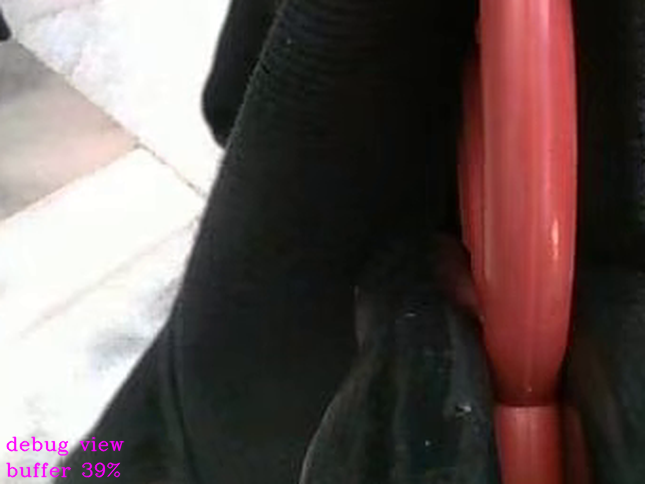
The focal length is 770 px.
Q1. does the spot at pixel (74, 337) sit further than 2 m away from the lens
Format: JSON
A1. {"estimate": false}

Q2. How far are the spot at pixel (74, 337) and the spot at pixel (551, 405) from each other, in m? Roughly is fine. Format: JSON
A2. {"estimate_m": 0.83}

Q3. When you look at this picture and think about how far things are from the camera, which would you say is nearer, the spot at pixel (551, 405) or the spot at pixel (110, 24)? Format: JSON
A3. {"estimate": "spot at pixel (551, 405)"}

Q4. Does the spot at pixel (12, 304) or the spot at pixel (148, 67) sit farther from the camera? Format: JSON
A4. {"estimate": "spot at pixel (148, 67)"}

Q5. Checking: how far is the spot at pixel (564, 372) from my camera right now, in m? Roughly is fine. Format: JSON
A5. {"estimate_m": 0.07}

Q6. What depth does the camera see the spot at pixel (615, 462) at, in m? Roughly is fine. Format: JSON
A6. {"estimate_m": 0.06}

